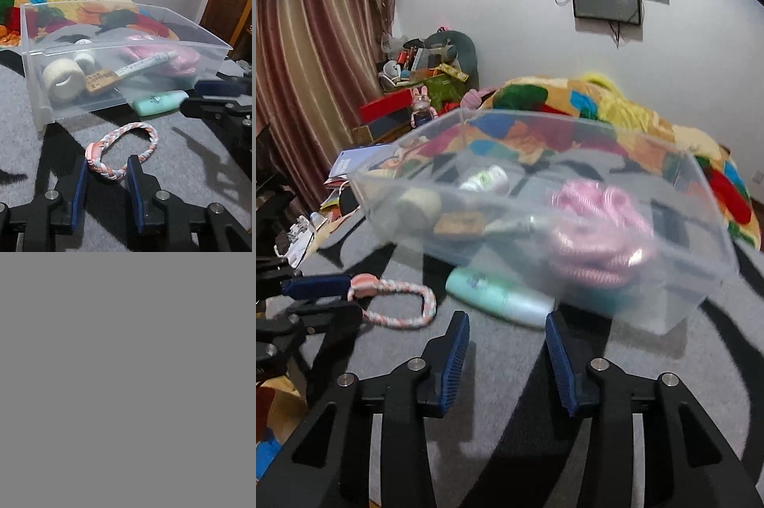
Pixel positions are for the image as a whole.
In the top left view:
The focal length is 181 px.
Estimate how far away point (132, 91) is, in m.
0.178
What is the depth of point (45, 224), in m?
0.059
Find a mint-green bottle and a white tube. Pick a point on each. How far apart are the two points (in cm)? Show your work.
Mint-green bottle: at (160, 101), depth: about 17.6 cm
White tube: at (145, 61), depth: about 15.2 cm
Gap across the image: about 3.8 cm
Depth gap = 17.6 - 15.2 = 2.4 cm
Distance = sqrt(gap across the image^2 + depth gap^2) = sqrt(3.8^2 + 2.4^2) = 4.5 cm
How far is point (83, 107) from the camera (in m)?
0.164
